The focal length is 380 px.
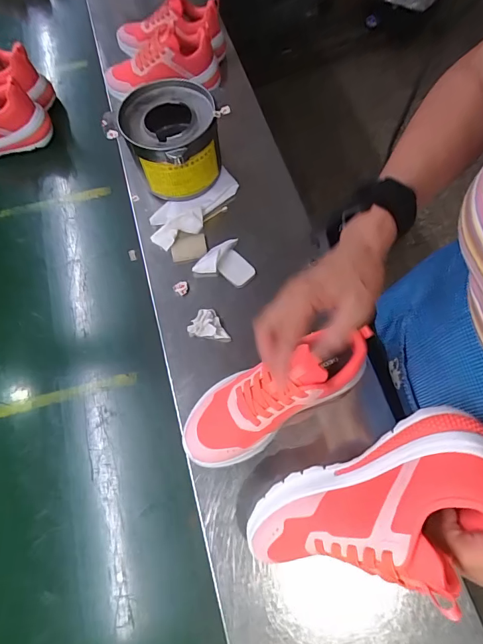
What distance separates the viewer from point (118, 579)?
0.457 metres

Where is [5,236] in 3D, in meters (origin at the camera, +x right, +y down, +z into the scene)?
(-0.402, -0.147, 0.652)

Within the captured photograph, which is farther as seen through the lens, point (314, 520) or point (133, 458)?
point (133, 458)

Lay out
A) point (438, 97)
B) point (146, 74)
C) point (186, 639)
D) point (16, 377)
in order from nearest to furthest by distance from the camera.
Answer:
point (438, 97) → point (186, 639) → point (16, 377) → point (146, 74)

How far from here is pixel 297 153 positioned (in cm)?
153.9

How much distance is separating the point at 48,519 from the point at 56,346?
0.233 metres

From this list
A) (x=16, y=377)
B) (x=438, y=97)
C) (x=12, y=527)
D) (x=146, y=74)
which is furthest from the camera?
(x=146, y=74)

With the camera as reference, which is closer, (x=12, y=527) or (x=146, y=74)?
(x=12, y=527)

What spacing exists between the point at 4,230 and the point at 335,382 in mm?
601

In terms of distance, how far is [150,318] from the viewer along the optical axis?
587mm

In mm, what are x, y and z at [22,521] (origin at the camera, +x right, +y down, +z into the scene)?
(-279, 254, 486)

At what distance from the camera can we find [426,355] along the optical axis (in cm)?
43.9

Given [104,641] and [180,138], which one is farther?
[180,138]

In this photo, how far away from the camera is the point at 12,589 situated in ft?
1.500

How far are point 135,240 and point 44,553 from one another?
0.454m

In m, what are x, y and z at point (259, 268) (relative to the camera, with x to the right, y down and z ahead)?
(0.028, -0.081, 0.578)

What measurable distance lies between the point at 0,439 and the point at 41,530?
13.5 cm

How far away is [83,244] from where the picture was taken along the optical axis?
2.072ft

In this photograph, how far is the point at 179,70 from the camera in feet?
2.223

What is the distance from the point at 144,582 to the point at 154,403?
21.1 centimetres

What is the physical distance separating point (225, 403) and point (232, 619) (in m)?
0.227

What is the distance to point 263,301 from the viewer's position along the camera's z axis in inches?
21.84

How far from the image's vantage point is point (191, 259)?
587 millimetres
